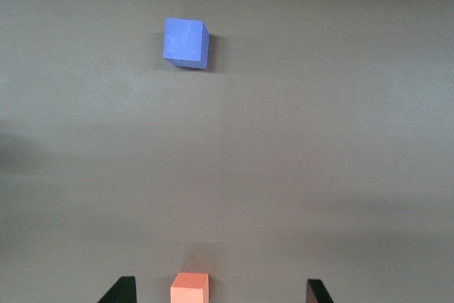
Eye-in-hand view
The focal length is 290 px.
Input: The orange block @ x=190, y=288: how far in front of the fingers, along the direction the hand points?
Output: 34.9 centimetres
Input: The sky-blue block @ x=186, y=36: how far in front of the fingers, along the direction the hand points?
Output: 31.6 centimetres
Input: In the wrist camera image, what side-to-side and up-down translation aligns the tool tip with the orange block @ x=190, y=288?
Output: Left by 8.2 centimetres / down by 18.3 centimetres
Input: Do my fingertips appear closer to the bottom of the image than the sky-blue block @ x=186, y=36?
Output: Yes
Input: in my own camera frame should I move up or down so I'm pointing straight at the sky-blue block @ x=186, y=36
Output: Up
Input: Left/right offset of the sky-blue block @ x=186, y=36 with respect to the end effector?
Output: Left by 7.4 centimetres
